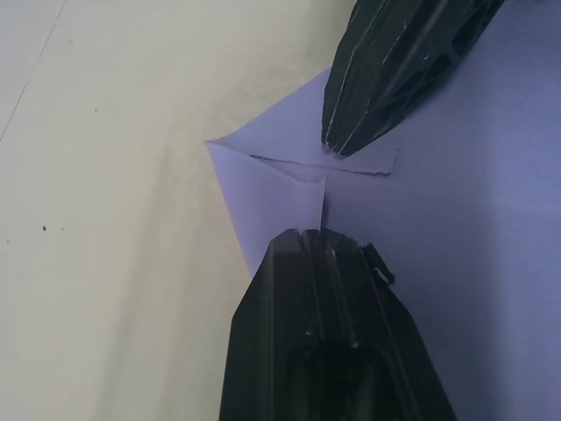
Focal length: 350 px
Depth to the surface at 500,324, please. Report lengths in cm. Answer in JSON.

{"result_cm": 7.5}

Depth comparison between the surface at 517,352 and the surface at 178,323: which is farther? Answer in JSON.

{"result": "surface at 178,323"}

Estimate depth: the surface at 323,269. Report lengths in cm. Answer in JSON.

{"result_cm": 6.9}

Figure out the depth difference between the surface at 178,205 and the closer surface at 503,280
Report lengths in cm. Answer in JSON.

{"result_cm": 4.1}

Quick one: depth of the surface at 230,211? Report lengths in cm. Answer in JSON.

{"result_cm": 10.7}

